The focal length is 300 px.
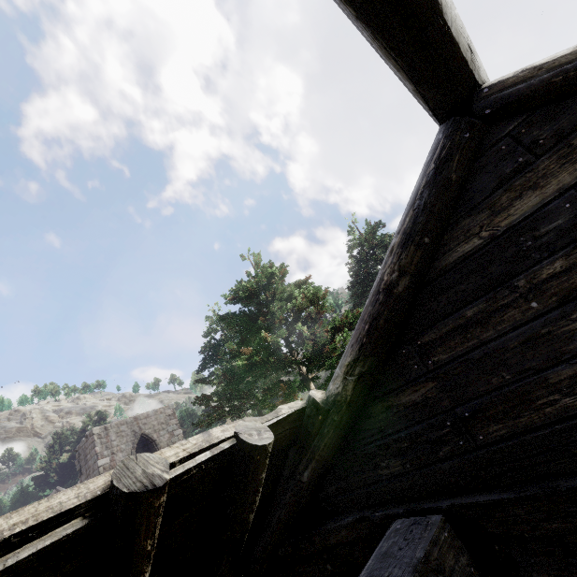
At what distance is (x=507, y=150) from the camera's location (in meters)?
2.24

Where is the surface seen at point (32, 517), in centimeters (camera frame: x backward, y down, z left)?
(-133, 102, 114)

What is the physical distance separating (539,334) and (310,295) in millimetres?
7218

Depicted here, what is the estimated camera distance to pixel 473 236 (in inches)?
91.9

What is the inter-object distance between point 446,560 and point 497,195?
8.04ft

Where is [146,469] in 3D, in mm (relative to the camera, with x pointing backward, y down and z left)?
(-1554, 943, 740)

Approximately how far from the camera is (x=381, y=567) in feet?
5.94

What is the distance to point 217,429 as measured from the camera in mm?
2223

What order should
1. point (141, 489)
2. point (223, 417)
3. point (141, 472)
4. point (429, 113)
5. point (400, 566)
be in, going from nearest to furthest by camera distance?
point (141, 489) → point (141, 472) → point (400, 566) → point (429, 113) → point (223, 417)

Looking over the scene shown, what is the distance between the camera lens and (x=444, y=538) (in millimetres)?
1932

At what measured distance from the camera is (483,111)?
2.29m

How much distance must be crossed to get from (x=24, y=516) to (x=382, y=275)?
2654 millimetres

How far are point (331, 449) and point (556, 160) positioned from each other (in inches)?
114

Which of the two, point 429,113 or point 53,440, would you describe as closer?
point 429,113

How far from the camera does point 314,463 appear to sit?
287cm

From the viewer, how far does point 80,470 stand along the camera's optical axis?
21.6 m

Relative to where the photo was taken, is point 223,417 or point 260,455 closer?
point 260,455

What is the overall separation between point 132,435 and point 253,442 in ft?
80.5

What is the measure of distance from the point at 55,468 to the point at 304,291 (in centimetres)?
5840

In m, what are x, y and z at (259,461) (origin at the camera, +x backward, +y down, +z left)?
(-2.17, 1.25, 0.21)

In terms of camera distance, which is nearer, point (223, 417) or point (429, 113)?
point (429, 113)

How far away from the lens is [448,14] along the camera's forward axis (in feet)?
5.86

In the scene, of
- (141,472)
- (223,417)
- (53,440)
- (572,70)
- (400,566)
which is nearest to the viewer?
(141,472)
